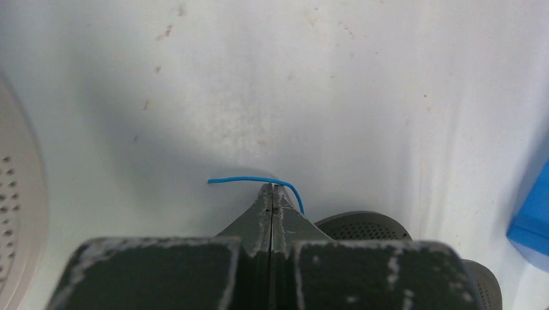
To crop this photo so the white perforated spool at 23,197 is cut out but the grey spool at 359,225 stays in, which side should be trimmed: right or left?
Left
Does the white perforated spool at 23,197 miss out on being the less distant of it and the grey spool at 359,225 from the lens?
No
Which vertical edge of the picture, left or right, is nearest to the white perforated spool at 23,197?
Left
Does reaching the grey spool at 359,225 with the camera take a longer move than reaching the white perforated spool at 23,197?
Yes
